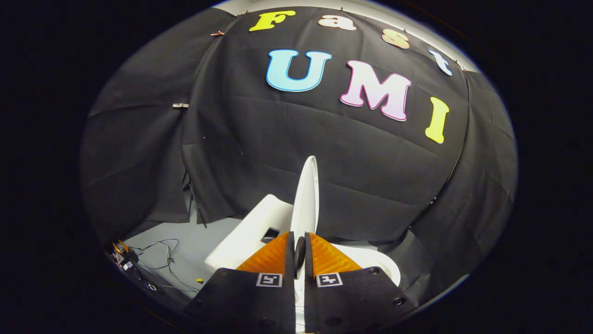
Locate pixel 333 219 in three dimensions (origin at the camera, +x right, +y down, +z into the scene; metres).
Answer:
(0.224, 0.387, 0.958)

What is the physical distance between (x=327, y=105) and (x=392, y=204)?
80.3 centimetres

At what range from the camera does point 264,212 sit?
481 millimetres

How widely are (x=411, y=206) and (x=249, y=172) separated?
1.15 m

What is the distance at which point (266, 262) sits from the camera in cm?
8.3

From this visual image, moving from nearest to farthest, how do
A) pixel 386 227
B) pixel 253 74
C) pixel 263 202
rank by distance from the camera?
pixel 263 202
pixel 253 74
pixel 386 227

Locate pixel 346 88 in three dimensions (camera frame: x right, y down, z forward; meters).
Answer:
(0.226, -0.465, 0.610)

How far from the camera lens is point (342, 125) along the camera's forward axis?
0.70 meters

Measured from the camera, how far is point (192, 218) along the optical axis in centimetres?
112.4

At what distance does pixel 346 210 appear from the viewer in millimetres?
906

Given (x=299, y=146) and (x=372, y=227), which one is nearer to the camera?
(x=299, y=146)

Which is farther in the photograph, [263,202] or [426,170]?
[426,170]

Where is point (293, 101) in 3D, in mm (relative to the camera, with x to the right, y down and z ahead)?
(-34, -396, 683)

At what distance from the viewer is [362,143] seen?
712mm

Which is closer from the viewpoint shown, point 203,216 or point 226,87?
point 226,87

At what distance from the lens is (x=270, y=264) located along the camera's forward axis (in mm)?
81

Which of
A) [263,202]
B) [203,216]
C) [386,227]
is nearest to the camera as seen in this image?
[263,202]

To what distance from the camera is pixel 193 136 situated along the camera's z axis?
0.75m

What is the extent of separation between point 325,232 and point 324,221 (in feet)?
0.44

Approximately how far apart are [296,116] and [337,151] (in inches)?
11.80

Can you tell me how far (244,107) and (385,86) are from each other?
2.535 ft

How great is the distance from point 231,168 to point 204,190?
1.178 ft

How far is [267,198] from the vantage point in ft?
1.86
